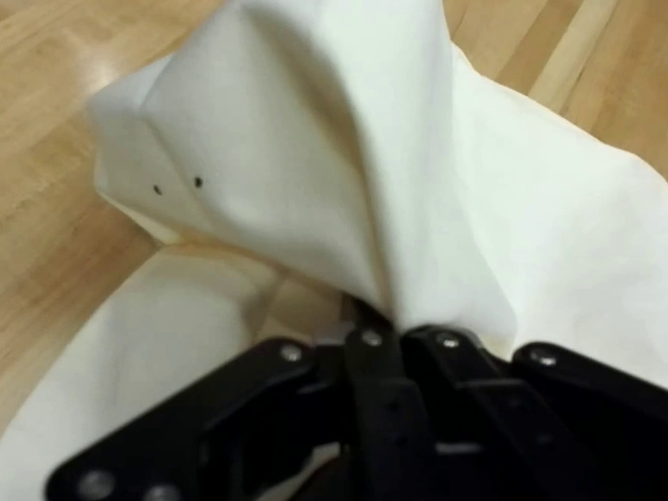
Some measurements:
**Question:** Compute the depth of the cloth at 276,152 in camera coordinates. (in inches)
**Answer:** Somewhere near 6.1 inches.

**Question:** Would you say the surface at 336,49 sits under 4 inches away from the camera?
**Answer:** No

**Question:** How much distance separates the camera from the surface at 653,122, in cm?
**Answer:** Maybe 47.6 centimetres.

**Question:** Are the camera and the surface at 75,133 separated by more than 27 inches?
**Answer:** No

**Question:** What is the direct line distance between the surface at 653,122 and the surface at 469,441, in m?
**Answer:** About 0.457 metres.

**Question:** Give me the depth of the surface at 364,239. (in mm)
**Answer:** The surface at 364,239 sits about 149 millimetres away.

